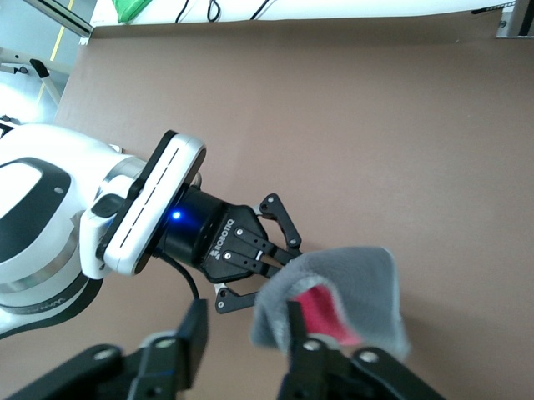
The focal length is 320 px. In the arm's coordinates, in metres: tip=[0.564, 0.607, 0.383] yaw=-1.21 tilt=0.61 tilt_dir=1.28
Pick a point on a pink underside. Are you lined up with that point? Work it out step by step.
Pink underside: pixel (321, 318)
Where the gripper would land if it went straight down: (272, 313)
Gap right in the image ≈ 0.020 m
Gap up in the image ≈ -0.006 m
Image right, in the arm's axes = (cos(yaw), sin(yaw)) = (cos(-1.21), sin(-1.21)) = (0.353, -0.936)
Image up, in the arm's axes = (-sin(yaw), cos(yaw)) = (0.936, 0.353)
Move = gap right × image right + gap up × image up = 0.020 × (0.353, -0.936) + (-0.006) × (0.936, 0.353) = (0.001, -0.021) m
Target = tip + move = (0.564, 0.607) + (0.001, -0.021) = (0.565, 0.586) m
Length of the move = √(0.001² + (-0.021)²) = 0.021 m
Lined up (within 0.02 m)? 0.021 ≥ 0.02, so no
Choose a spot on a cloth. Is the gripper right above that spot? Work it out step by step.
Cloth: pixel (345, 287)
Where the gripper would land if it went straight down: (272, 313)
Gap right in the image ≈ 0.035 m
Gap up in the image ≈ 0.014 m
Image right, in the arm's axes = (cos(yaw), sin(yaw)) = (cos(-1.21), sin(-1.21)) = (0.353, -0.936)
Image up, in the arm's axes = (-sin(yaw), cos(yaw)) = (0.936, 0.353)
Move = gap right × image right + gap up × image up = 0.035 × (0.353, -0.936) + 0.014 × (0.936, 0.353) = (0.025, -0.028) m
Target = tip + move = (0.564, 0.607) + (0.025, -0.028) = (0.589, 0.579) m
Length of the move = √(0.025² + (-0.028)²) = 0.038 m
Lined up (within 0.02 m)? 0.038 ≥ 0.02, so no
